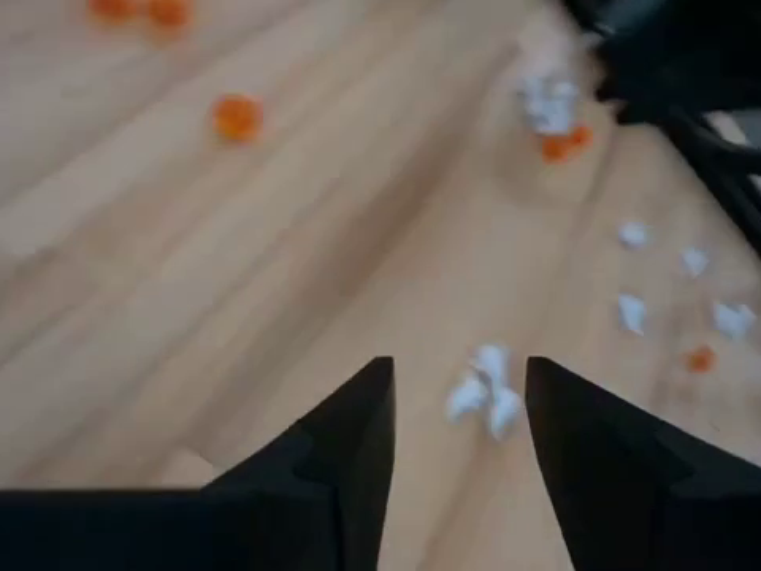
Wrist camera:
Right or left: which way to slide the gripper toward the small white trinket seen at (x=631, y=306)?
Right.
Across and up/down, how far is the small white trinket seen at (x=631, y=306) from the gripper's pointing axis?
Right 17.4 cm, then down 11.0 cm.
